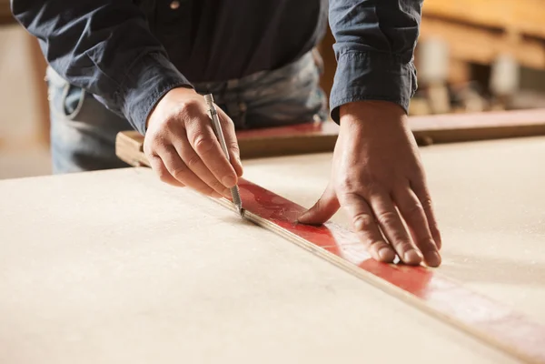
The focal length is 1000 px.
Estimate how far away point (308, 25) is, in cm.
140.0
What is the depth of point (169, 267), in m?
0.871
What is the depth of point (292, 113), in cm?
145.1
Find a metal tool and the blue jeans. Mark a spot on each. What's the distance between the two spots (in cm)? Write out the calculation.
Metal tool: at (224, 148), depth ≈ 100.1 cm
Blue jeans: at (234, 96), depth ≈ 137.3 cm
Difference across the image ≈ 8.3 cm
Depth difference = 137.3 - 100.1 = 37.2 cm
Straight-line distance = sqrt(difference across the image^2 + depth difference^2) = sqrt(8.3^2 + 37.2^2) = 38.1 cm
